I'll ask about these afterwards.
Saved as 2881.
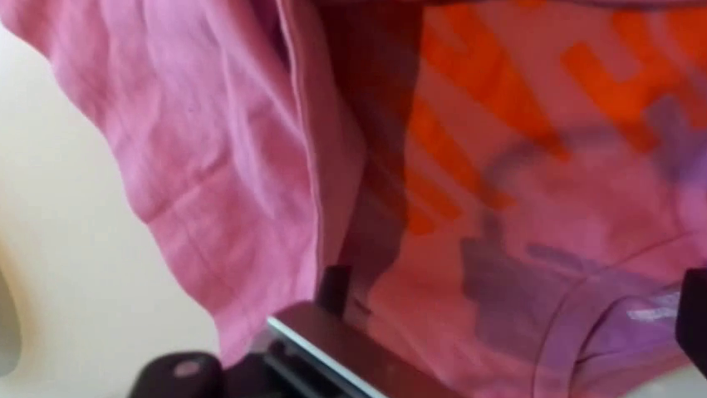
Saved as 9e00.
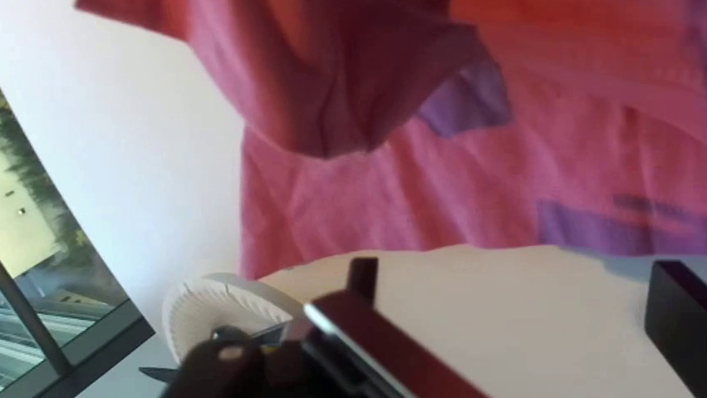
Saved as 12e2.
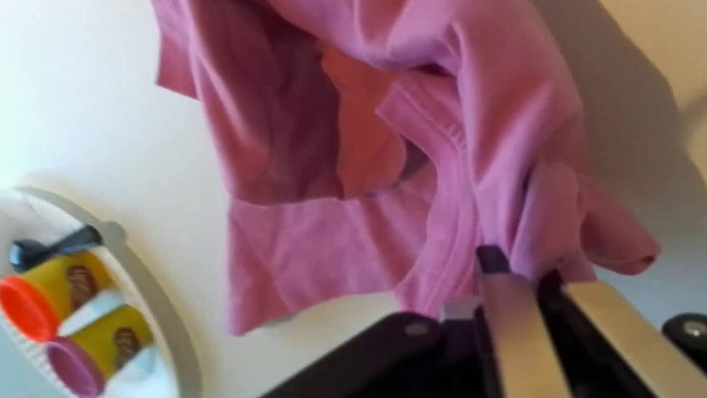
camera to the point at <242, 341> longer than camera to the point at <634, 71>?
Yes.

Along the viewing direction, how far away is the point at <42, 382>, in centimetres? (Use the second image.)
151.5 centimeters.

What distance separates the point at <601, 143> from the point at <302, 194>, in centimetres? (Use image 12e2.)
About 11.0 centimeters, straight-line.

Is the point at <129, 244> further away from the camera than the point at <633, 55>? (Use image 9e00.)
Yes.

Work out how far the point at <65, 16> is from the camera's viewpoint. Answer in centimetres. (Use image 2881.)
24.0 centimeters or so.

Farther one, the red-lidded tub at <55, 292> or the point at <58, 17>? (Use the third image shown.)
The red-lidded tub at <55, 292> is the more distant one.

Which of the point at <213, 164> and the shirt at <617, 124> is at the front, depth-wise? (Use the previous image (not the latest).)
The shirt at <617, 124> is closer to the camera.

